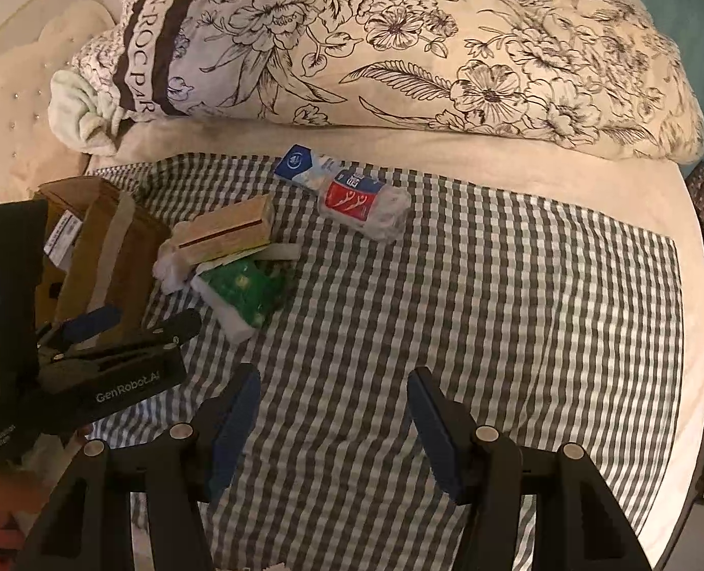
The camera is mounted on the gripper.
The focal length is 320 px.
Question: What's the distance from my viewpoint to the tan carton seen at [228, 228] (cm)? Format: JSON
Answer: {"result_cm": 32.1}

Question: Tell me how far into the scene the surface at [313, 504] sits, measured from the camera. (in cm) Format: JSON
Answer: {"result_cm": 25.0}

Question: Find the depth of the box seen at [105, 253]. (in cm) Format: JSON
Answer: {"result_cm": 27.7}

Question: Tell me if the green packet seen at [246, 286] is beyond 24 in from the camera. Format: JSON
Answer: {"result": false}

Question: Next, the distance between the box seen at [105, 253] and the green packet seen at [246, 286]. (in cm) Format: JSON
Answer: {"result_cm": 18.0}

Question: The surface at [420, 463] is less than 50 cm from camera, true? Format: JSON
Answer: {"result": true}

